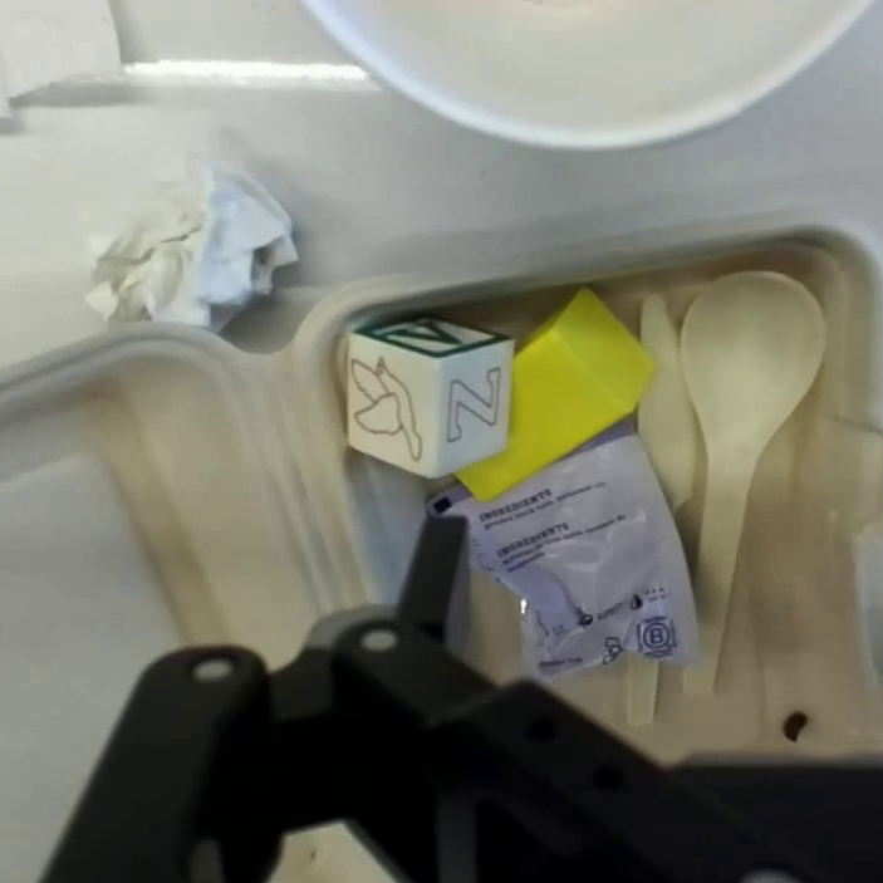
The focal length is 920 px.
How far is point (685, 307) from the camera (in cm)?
24.5
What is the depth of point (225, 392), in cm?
23.4
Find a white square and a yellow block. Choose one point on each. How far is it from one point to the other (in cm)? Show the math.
White square: pixel (430, 401), depth ≈ 21.6 cm
Yellow block: pixel (569, 393), depth ≈ 23.3 cm
Offset across the image ≈ 3.3 cm
Depth offset = 23.3 - 21.6 = 1.7 cm
Total distance = √(offset across the image² + depth offset²) = √(3.3² + 1.7²) = 3.7 cm
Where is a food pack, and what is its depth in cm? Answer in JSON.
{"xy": [795, 565], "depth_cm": 27.5}
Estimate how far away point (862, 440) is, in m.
0.247
